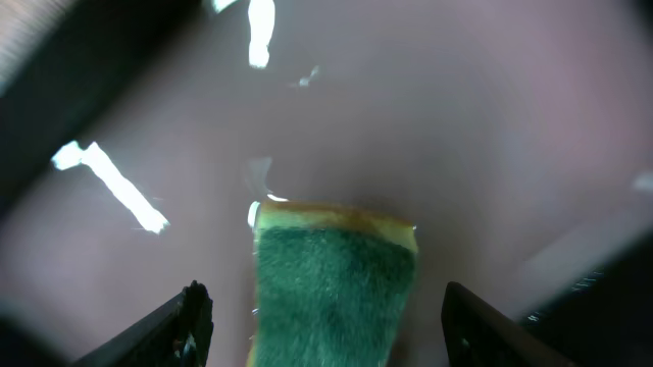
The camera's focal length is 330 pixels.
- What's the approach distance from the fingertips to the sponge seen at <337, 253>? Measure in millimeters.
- 16 millimeters.
